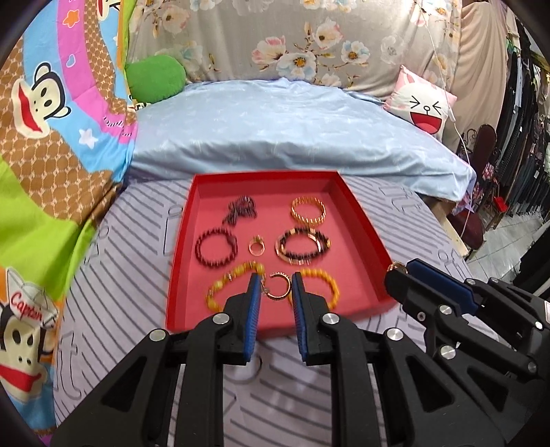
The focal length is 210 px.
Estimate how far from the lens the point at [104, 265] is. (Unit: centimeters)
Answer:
roughly 23.2 centimeters
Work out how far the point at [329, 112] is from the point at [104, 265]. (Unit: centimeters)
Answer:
roughly 78.9 centimeters
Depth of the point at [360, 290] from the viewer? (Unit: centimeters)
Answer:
roughly 24.1 centimeters
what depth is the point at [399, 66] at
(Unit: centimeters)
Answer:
roughly 83.1 centimeters
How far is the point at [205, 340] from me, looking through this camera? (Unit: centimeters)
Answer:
roughly 6.4 centimeters
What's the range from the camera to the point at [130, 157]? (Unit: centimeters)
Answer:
roughly 39.8 centimeters
